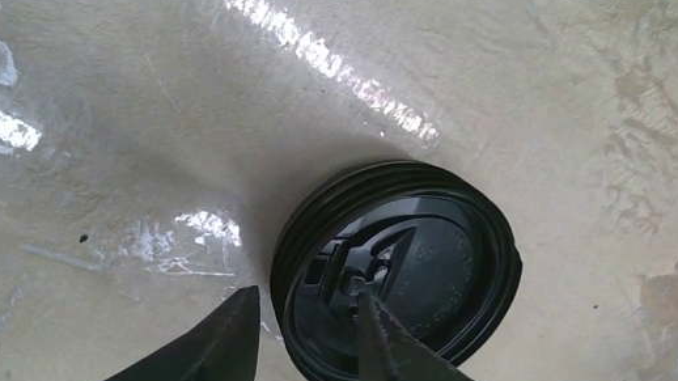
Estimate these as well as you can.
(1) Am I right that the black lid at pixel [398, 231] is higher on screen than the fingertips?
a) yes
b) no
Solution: a
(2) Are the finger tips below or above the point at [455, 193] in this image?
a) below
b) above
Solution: a
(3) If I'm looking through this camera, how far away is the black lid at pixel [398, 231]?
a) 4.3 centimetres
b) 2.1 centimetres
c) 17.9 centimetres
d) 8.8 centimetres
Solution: c
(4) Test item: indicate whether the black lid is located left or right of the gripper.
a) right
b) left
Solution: a
